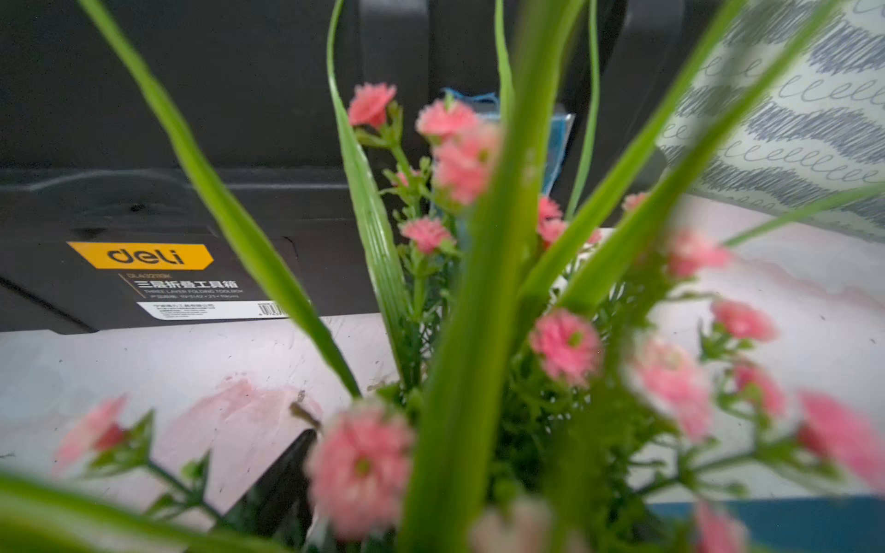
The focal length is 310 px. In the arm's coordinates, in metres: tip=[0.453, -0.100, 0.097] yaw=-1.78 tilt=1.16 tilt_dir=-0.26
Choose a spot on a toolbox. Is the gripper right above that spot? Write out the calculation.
Toolbox: pixel (144, 215)
Where the gripper would land: (421, 483)
Error right in the image: about -0.103 m
Error up in the image: about 0.060 m
Image right, in the arm's axes = (cos(yaw), sin(yaw)) = (cos(-1.78), sin(-1.78)) = (-0.208, -0.978)
Image up, in the arm's axes = (-sin(yaw), cos(yaw)) = (0.978, -0.208)
Move = error right * image right + error up * image up = -0.103 * (-0.208, -0.978) + 0.060 * (0.978, -0.208) = (0.080, 0.088) m
New position = tip + move = (0.453, -0.100) + (0.080, 0.088) = (0.533, -0.012) m
Length of the move = sqrt(0.080^2 + 0.088^2) = 0.119 m
Lined up (within 0.02 m)? 0.119 >= 0.02, so no
